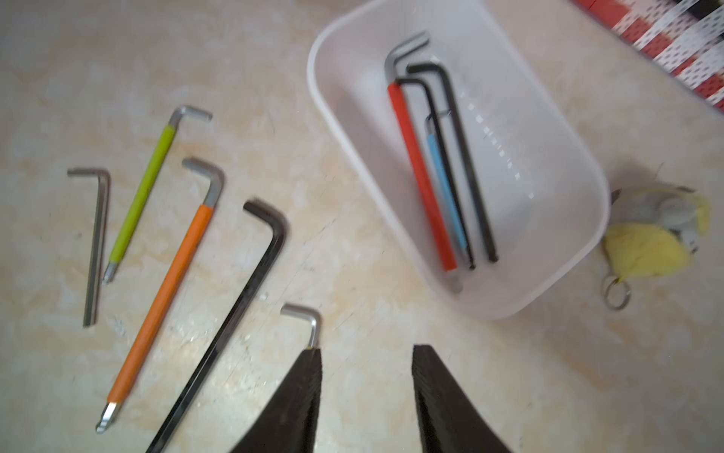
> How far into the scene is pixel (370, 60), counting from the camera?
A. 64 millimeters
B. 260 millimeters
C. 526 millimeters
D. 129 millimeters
B
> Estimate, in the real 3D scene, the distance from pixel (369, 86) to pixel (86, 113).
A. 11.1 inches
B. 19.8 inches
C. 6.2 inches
A
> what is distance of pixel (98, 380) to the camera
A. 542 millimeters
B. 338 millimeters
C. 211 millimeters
C
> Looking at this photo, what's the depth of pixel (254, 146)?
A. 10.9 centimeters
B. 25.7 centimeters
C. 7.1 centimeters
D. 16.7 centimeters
B
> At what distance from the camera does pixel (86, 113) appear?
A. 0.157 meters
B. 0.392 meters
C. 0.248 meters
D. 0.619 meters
C
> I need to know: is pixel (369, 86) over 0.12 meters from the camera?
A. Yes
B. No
A
